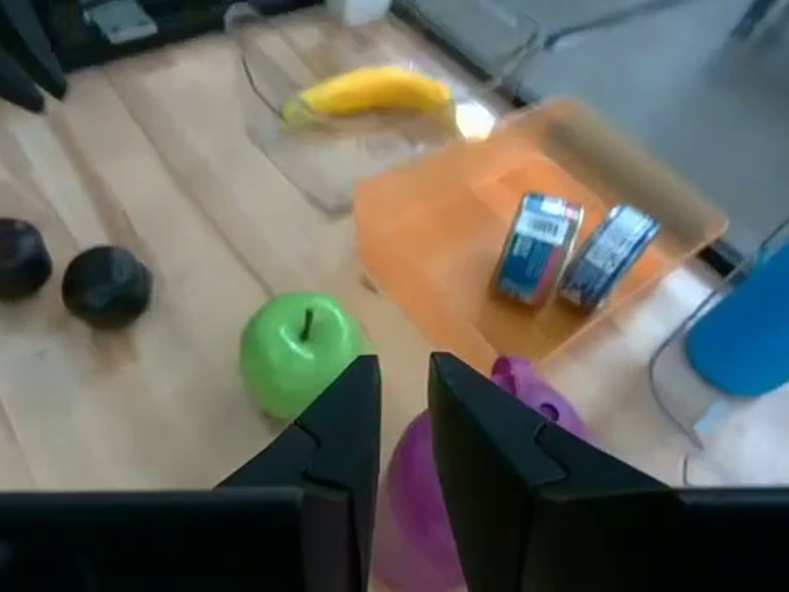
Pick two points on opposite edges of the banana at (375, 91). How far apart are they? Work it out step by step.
True size ≈ 15.7 cm
Opposite edges: (288, 100), (445, 84)
Apparent size = √((445 - 288)² + (100 - 84)²) = 158 px
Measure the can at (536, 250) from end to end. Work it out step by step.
True size ≈ 8.0 cm
Opposite edges: (516, 300), (557, 198)
Apparent size = √((557 - 516)² + (300 - 198)²) = 110 px
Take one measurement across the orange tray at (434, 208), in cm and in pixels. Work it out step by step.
True size ≈ 18.1 cm
Opposite edges: (478, 142), (596, 320)
Apparent size = √((596 - 478)² + (320 - 142)²) = 214 px
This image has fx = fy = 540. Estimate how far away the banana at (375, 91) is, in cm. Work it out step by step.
Distance from the camera = focal length · true size / apparent size = 540 · 15.7 / 158 = 53.7 cm
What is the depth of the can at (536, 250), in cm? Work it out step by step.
Distance from the camera = focal length · true size / apparent size = 540 · 8.0 / 110 = 39.3 cm
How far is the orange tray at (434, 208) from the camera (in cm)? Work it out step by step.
Distance from the camera = focal length · true size / apparent size = 540 · 18.1 / 214 = 45.7 cm
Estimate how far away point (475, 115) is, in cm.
56.6
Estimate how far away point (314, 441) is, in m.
0.069
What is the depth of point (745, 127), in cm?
213.8
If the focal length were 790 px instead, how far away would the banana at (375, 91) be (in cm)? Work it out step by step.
Distance from the camera = focal length · true size / apparent size = 790 · 15.7 / 158 = 78.5 cm
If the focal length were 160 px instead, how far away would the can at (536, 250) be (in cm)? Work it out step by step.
Distance from the camera = focal length · true size / apparent size = 160 · 8.0 / 110 = 11.6 cm
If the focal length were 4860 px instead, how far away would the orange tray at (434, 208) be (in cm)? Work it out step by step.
Distance from the camera = focal length · true size / apparent size = 4860 · 18.1 / 214 = 411.1 cm
